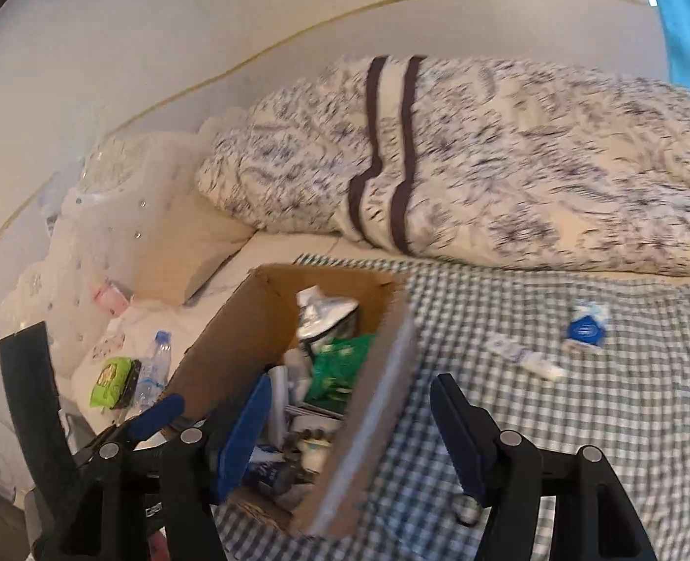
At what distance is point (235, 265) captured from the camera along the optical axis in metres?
0.786

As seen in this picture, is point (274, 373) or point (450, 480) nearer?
point (450, 480)

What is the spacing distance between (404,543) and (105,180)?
1360mm

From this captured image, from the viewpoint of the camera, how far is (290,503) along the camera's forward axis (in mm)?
248

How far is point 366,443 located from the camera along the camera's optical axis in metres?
0.247

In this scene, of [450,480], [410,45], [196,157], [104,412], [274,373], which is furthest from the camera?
[196,157]

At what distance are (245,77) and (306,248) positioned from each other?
3.993 feet

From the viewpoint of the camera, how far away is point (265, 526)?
270 mm

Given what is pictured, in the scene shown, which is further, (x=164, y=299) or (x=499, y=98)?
(x=164, y=299)

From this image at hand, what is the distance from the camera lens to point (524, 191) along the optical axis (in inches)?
17.71

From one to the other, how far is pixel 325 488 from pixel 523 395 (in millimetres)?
254

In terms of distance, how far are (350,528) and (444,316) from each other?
1.050 feet

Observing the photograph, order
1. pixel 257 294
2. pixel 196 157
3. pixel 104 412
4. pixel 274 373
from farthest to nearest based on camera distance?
pixel 196 157 → pixel 104 412 → pixel 257 294 → pixel 274 373

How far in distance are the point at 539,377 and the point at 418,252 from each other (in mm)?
297

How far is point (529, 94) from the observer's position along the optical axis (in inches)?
19.98

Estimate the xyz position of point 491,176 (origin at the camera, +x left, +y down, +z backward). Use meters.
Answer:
(-0.280, -0.204, -0.514)

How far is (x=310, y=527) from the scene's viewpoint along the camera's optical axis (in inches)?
6.94

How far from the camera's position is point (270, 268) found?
414 mm

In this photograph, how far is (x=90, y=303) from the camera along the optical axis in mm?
779

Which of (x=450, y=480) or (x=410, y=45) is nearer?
(x=450, y=480)

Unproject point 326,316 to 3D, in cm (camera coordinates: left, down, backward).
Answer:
(2.1, 4.1, -34.6)

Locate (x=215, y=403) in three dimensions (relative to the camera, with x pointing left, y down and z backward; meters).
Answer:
(0.174, 0.161, -0.354)

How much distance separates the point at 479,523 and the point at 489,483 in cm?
26.6
